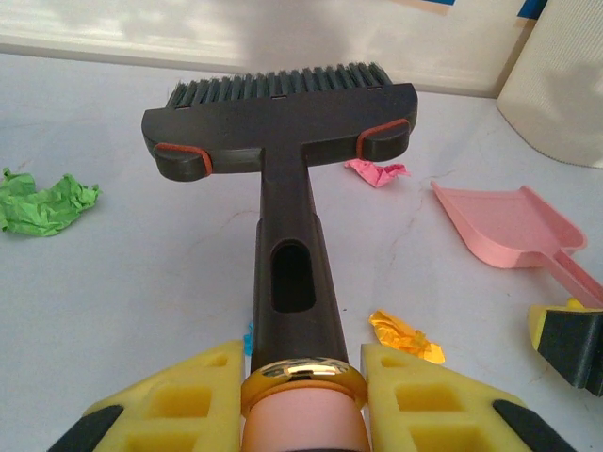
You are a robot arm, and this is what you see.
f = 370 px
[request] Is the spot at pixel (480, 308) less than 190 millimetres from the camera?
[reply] no
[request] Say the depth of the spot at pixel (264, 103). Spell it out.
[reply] one hundred ninety-nine millimetres
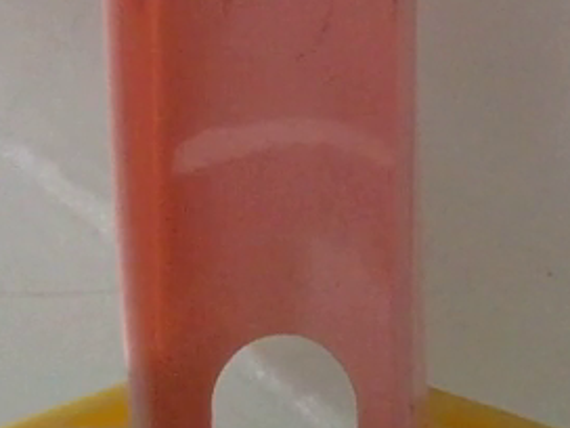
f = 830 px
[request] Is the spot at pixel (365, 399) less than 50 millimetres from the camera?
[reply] no
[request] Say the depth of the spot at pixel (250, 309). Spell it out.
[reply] seventy-five millimetres
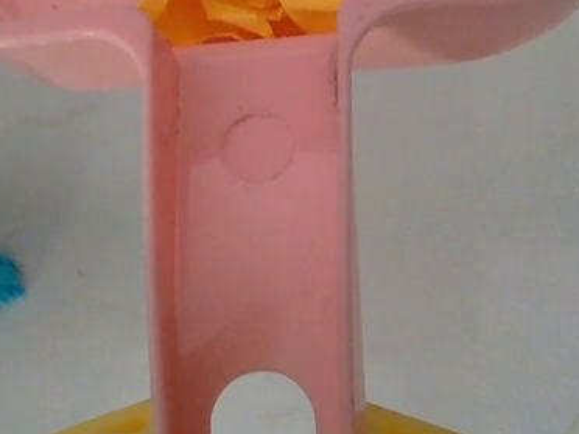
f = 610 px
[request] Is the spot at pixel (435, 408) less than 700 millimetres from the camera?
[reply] yes
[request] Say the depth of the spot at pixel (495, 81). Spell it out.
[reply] three hundred eighty-seven millimetres
